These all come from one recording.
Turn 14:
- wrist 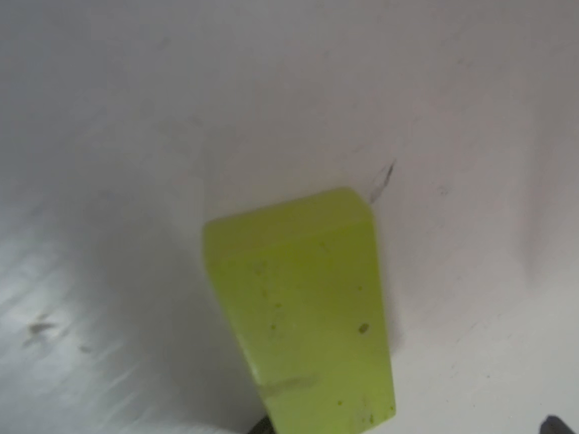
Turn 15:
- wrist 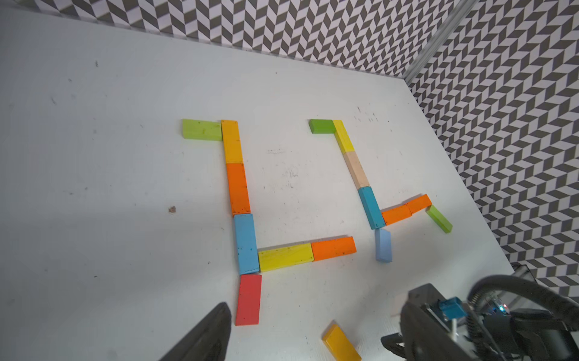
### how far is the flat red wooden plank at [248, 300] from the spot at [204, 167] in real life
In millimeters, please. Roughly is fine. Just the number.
214

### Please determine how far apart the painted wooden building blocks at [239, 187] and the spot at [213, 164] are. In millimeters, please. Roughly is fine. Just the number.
65

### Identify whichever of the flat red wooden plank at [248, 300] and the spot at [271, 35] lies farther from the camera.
spot at [271, 35]

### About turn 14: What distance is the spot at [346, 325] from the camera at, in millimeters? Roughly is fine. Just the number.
72

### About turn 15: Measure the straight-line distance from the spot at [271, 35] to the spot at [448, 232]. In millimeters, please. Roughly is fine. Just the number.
653

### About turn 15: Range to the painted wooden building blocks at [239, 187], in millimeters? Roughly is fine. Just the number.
341

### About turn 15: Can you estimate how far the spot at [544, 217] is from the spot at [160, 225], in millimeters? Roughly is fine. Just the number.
886

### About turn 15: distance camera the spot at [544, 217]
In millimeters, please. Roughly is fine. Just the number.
544

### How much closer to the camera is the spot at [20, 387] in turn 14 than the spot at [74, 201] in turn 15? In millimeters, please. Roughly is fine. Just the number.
187

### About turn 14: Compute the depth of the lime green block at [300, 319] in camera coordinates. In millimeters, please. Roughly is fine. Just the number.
68

